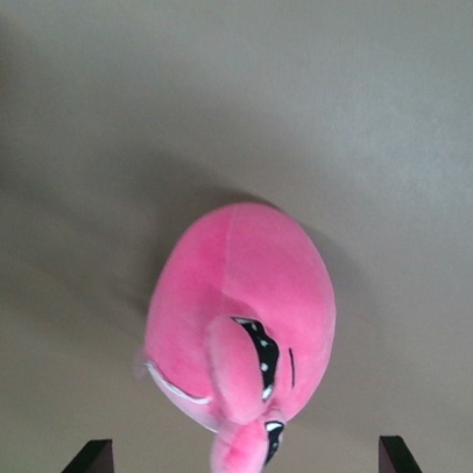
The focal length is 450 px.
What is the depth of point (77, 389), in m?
0.487
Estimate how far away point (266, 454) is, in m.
0.280
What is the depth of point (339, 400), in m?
0.467
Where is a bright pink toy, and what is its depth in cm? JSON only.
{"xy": [241, 319], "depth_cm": 26.9}
